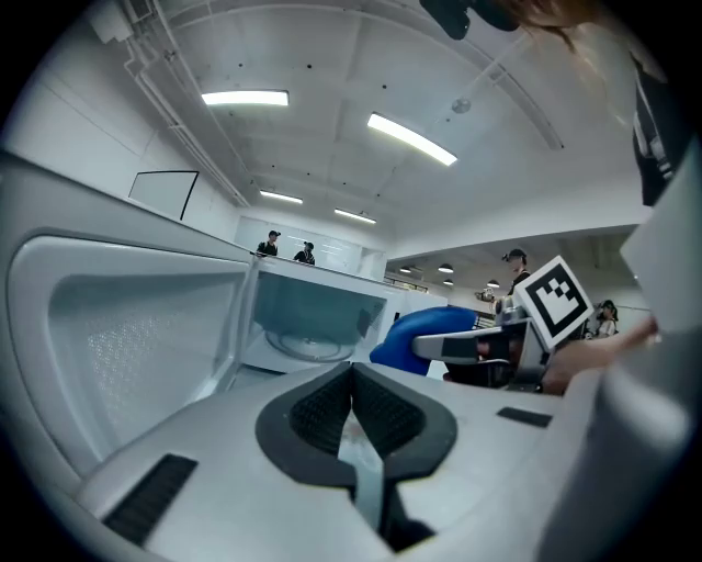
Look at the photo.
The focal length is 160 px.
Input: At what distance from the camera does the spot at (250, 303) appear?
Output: 0.31 metres.
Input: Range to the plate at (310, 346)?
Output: 0.44 metres.
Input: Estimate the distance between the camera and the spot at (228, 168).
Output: 3.35 metres.
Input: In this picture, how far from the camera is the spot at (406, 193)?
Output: 4.38 metres.
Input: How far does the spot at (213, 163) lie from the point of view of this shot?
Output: 2.56 metres.
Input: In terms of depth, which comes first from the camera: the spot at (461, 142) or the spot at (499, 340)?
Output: The spot at (499, 340).
